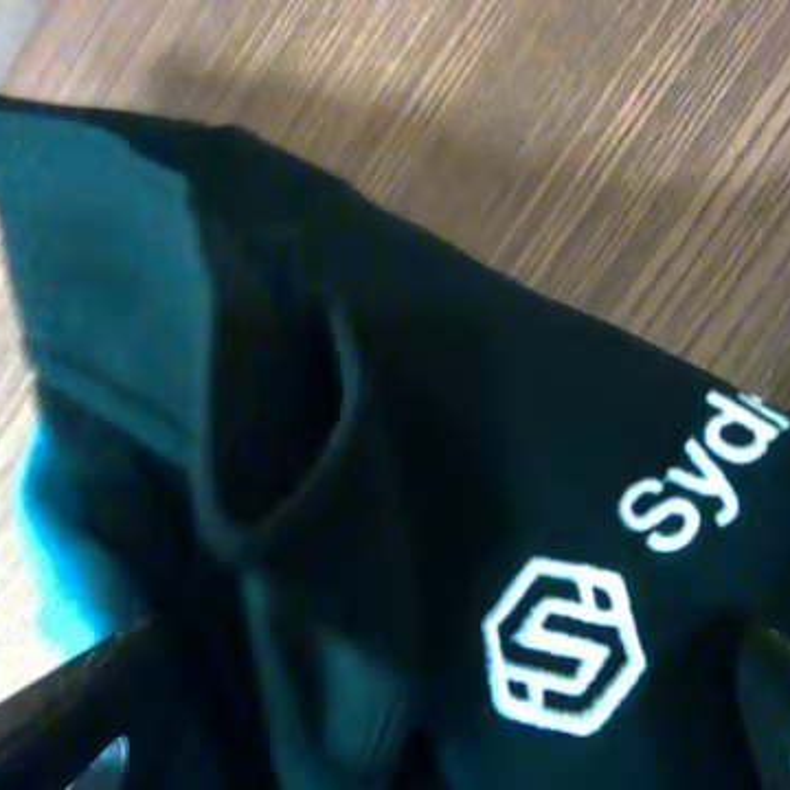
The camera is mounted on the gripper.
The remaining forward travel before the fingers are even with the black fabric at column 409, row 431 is 1.5 inches.
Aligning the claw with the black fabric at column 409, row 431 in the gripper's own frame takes 0.4 inches left and 0.5 inches up.
